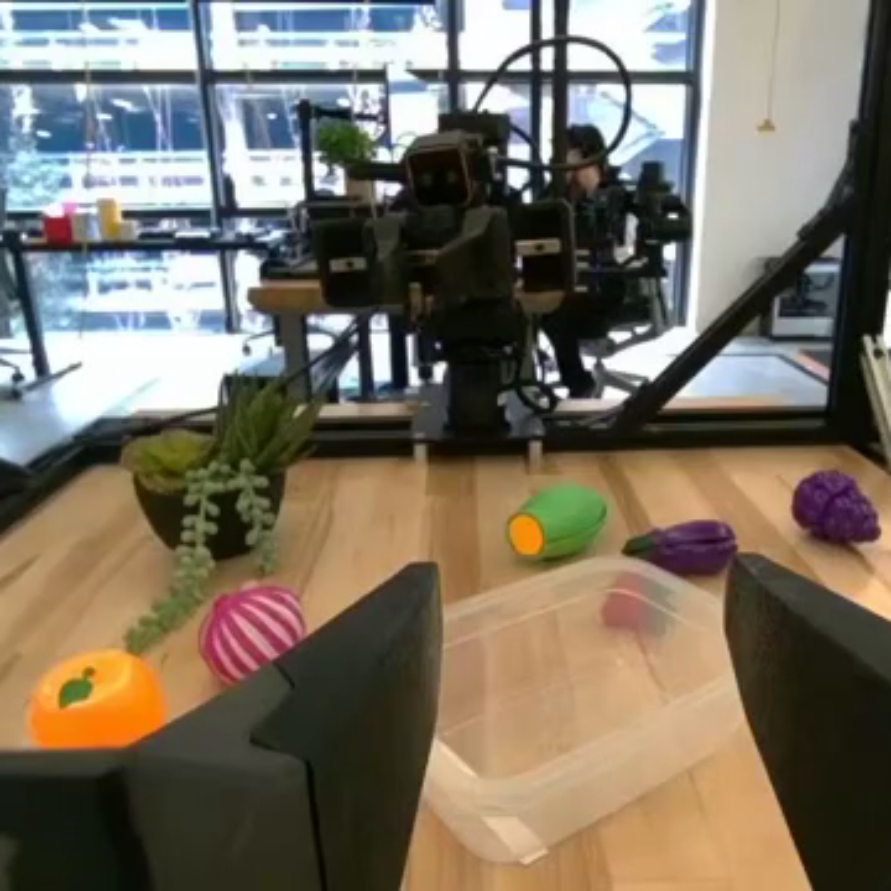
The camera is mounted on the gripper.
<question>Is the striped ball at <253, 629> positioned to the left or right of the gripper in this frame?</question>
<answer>Left, judging by the image.</answer>
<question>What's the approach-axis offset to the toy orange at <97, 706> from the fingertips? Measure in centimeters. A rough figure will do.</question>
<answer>18 cm.</answer>
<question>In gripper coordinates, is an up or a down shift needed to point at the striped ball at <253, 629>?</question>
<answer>It's down in the gripper's frame.</answer>
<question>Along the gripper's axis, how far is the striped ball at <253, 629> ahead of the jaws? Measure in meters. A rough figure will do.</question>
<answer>Roughly 0.25 m ahead of the tips.</answer>
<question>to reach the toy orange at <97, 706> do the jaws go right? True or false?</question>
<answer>False</answer>
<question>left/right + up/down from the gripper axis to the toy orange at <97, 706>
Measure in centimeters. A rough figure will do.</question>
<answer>Shift 18 cm left and 16 cm down.</answer>
